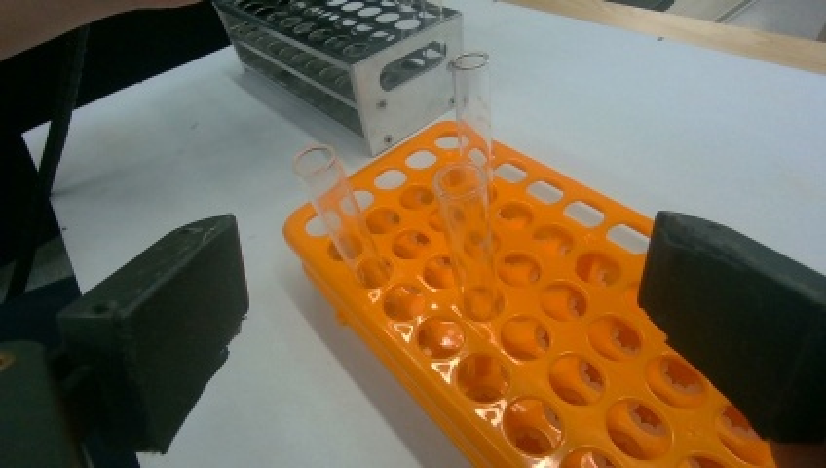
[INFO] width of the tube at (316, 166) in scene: 1.3 centimeters
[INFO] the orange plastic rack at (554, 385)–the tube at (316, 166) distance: 11.0 centimeters
